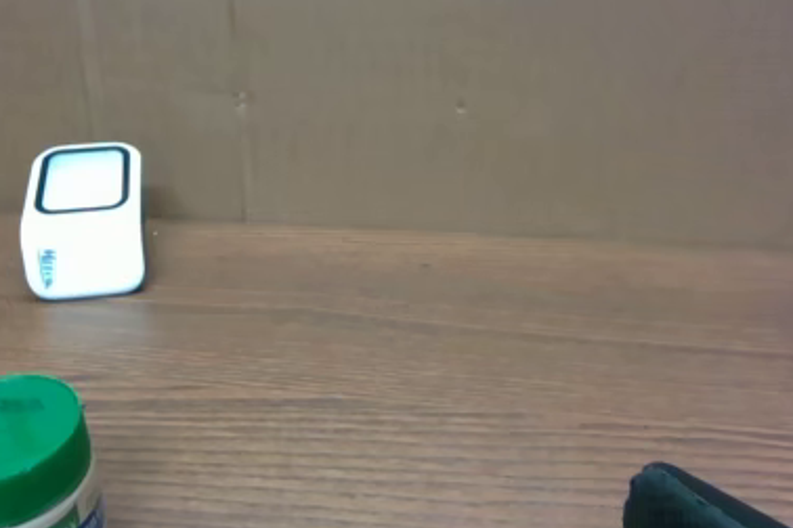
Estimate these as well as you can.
Give me the side offset to the jar, measured from the fingertips.

Roughly 11.7 centimeters left.

Is the jar beyond where the jaws end up after a 7 centimeters advance along their pointing direction?

yes

